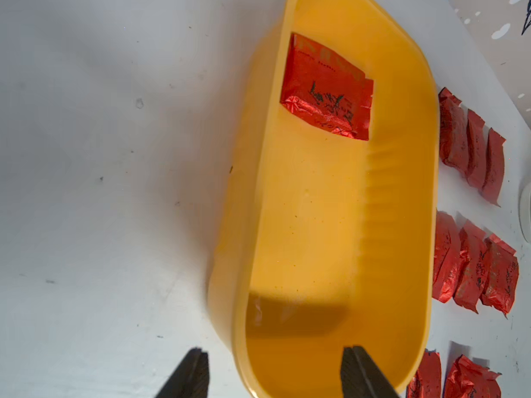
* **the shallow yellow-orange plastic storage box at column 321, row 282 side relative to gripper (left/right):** right
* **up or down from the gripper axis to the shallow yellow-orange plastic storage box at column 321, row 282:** down
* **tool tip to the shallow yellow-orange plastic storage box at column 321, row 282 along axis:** 117 millimeters
